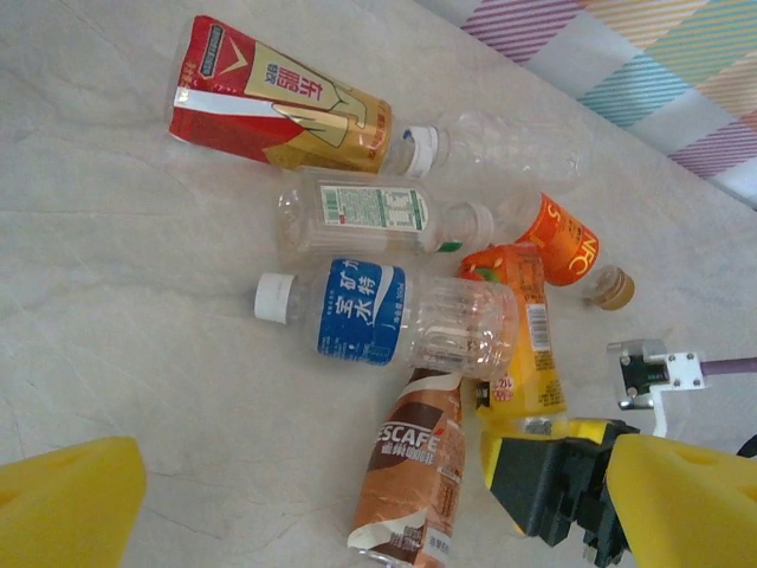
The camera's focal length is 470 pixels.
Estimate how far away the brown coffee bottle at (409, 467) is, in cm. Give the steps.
Actual size ≈ 5.5 cm
Edges: (371, 458), (460, 480)
Size in pixels = √((460 - 371)² + (480 - 458)²) = 92 px
Distance from the camera = focal length × actual size / size in pixels = 470 × 5.5 / 92 = 28.1 cm
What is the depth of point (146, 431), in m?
0.26
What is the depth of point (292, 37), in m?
0.38
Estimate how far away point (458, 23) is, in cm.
48.4
